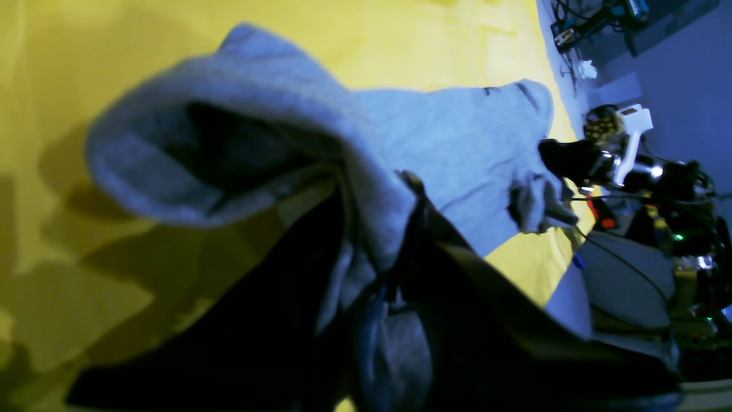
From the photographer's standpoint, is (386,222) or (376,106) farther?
(376,106)

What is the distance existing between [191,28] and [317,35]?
3.32 inches

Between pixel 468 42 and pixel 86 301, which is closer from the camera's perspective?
pixel 86 301

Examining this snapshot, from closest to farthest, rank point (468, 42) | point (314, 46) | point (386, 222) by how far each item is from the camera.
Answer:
1. point (386, 222)
2. point (314, 46)
3. point (468, 42)

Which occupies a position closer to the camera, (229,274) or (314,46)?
(229,274)

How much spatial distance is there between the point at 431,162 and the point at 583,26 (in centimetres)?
92.6

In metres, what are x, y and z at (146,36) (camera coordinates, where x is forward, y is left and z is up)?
(0.141, 0.103, 0.079)

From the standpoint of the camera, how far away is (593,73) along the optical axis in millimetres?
1039

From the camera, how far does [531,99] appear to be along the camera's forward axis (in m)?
0.441

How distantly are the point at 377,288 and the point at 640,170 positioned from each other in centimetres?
51.0

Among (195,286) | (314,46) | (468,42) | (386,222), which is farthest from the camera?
(468,42)

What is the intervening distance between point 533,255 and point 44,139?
0.444 meters

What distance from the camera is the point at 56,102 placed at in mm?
116

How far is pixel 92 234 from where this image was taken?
11.7 centimetres

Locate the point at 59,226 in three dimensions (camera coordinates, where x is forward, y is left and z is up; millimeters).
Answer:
(111, 113, -6)

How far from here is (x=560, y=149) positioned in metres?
0.435

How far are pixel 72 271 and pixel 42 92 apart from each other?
0.068 metres

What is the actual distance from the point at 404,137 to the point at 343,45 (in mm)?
83

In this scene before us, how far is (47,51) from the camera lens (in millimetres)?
116

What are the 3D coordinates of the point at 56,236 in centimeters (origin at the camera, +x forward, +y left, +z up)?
(11.0, 11.3, -1.0)

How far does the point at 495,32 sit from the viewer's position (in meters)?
0.455

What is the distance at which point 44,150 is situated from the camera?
4.39 inches

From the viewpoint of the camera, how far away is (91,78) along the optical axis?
0.409 feet
